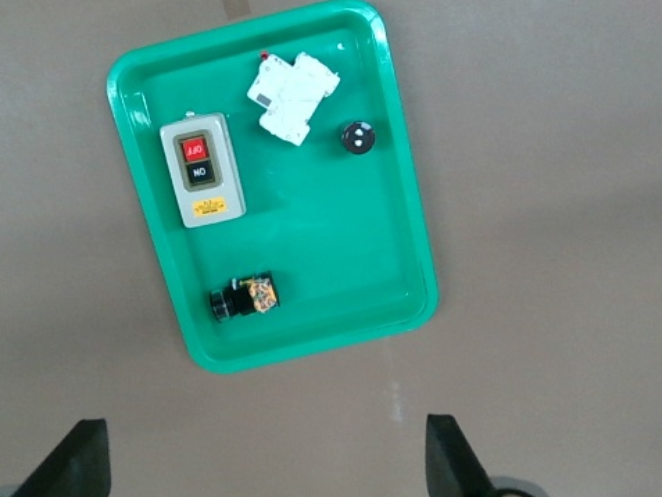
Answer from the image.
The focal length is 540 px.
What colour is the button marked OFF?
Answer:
The OFF button is red.
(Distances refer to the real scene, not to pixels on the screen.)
Estimate the distance that separates point x=99, y=381 and point x=584, y=313. No need to be exact. Tell me briefly.
Answer:
The distance is about 54 cm.
Can you estimate how far point x=9, y=436 is from point x=648, y=436? No need to be exact. Tell me briefly.
Answer:
That's roughly 74 cm.
how far the green tray at pixel x=369, y=288 from point x=156, y=217
No need to be exact. Tell me briefly.
Answer:
Roughly 23 cm in a straight line.
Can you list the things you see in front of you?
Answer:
Tray, on/off switch box, white module, round part, cylindrical part, gripper jaws
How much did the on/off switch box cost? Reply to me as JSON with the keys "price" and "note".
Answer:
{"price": null, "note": "I can't tell the price from the photo."}
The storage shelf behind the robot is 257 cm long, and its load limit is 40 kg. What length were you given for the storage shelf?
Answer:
257 cm
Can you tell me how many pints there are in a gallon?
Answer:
8 pints
Could you work out the distance between point x=219, y=439 and point x=271, y=177? No need to be exact. Tell me briefly.
Answer:
That's roughly 31 cm.
